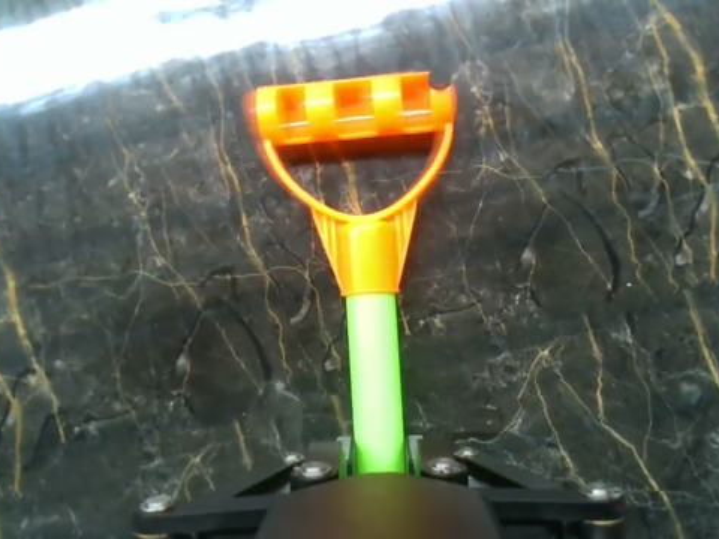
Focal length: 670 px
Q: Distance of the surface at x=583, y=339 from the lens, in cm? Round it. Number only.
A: 27
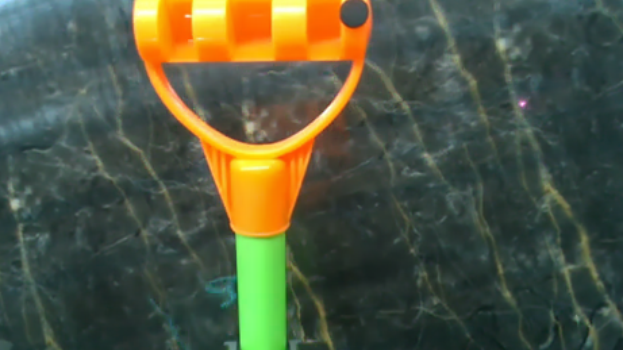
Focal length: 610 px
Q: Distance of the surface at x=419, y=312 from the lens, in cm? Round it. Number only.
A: 34
